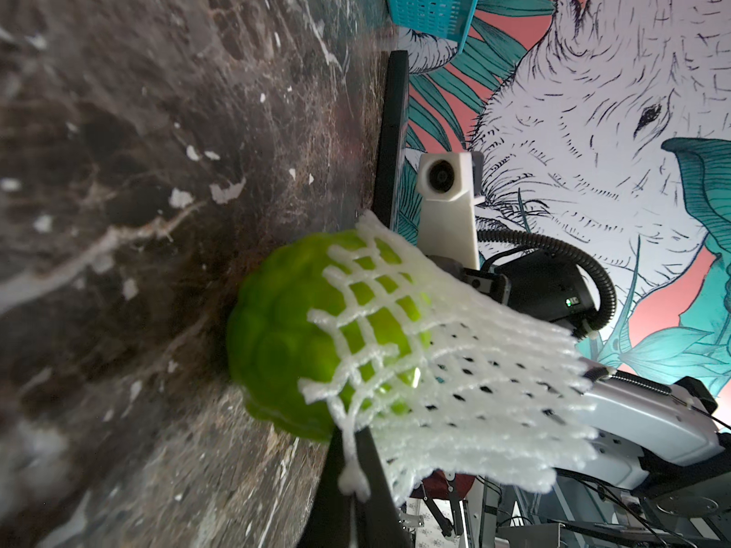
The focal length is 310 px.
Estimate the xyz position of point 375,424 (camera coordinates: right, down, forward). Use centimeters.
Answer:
(0.3, 4.2, 9.4)

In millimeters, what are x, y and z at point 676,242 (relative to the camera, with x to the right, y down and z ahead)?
(593, -58, 617)

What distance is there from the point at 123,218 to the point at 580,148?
0.758 m

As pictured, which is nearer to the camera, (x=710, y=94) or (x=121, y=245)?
(x=121, y=245)

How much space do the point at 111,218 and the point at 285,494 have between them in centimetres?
18.9

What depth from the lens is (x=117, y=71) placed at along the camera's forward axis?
0.205ft

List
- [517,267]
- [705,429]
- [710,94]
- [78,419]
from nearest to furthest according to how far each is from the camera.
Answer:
1. [78,419]
2. [517,267]
3. [705,429]
4. [710,94]

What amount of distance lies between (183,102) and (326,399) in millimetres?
86

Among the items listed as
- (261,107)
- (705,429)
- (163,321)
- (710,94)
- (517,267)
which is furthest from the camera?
(710,94)

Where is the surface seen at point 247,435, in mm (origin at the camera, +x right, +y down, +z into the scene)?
(-53, 68, 137)

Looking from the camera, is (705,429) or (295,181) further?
(705,429)

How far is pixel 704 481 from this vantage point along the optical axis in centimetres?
30.8

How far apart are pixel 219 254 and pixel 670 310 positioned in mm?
849

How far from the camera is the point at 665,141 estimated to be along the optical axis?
0.591 m

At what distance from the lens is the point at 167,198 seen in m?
0.080

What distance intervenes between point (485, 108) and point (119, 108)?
70.2 centimetres

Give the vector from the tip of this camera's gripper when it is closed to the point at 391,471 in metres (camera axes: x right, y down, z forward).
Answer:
(0.013, 0.010, 0.002)

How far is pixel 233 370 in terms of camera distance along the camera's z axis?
4.04 inches

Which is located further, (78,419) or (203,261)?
(203,261)

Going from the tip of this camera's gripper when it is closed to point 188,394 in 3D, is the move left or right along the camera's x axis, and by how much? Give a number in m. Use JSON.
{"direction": "left", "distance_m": 0.051}

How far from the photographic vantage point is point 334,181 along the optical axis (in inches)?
9.25

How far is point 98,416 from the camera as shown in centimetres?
6.7

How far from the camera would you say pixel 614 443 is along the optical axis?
350 millimetres

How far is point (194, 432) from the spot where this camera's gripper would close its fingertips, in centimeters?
5.2

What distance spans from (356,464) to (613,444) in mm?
405

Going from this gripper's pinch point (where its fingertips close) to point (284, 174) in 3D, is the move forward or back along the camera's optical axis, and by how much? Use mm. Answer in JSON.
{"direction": "forward", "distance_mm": 52}

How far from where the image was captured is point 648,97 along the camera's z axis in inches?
22.96
